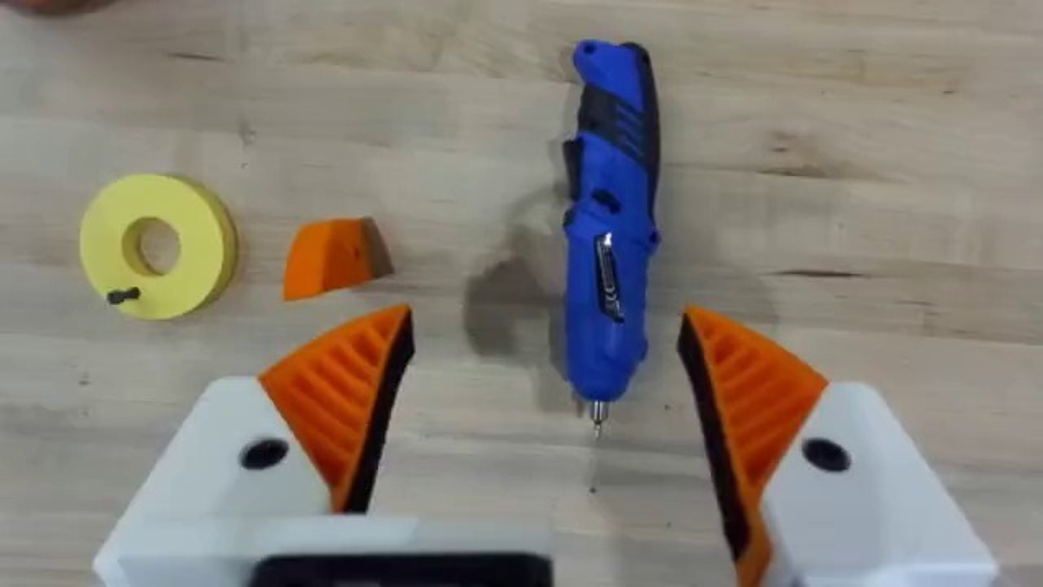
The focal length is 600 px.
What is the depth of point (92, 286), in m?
0.380
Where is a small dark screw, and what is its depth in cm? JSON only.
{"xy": [123, 295], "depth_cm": 35.3}
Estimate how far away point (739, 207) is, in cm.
36.7
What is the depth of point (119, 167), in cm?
37.3
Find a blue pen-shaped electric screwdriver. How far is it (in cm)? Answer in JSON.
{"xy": [610, 229], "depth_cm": 32.9}
